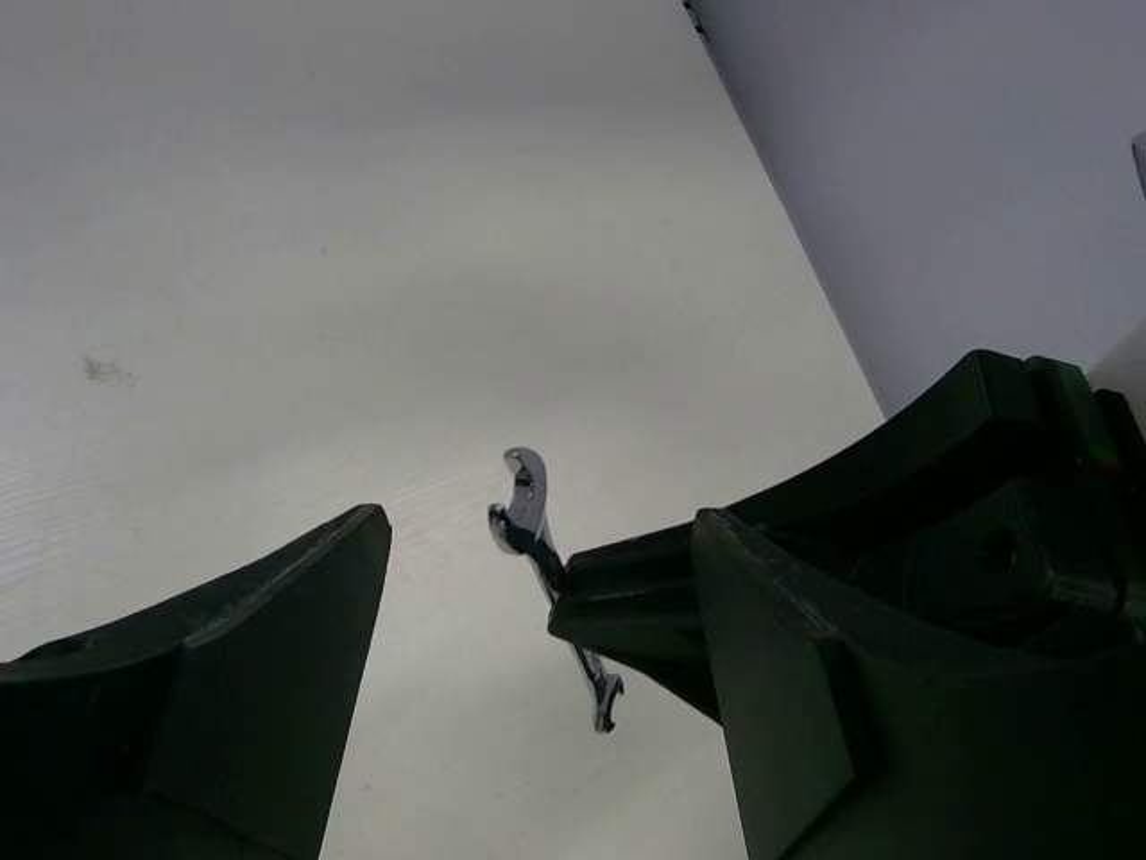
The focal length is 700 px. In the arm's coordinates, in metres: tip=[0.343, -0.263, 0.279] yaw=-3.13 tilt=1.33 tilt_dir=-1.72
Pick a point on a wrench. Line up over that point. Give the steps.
Wrench: at (532, 520)
Spot straight below the gripper: (514, 531)
Gap right in the image ≈ 0.005 m
Gap up in the image ≈ 0.004 m
Image right, in the arm's axes = (cos(yaw), sin(yaw)) = (cos(-3.13), sin(-3.13)) = (-1.000, -0.012)
Image up, in the arm's axes = (-sin(yaw), cos(yaw)) = (0.012, -1.000)
Move = gap right × image right + gap up × image up = 0.005 × (-1.000, -0.012) + 0.004 × (0.012, -1.000) = (-0.005, -0.004) m
New position = tip + move = (0.343, -0.263) + (-0.005, -0.004) = (0.338, -0.267) m
Distance to move = √((-0.005)² + (-0.004)²) = 0.006 m
Lined up to begin with (within 0.02 m)? 0.006 < 0.02, so yes
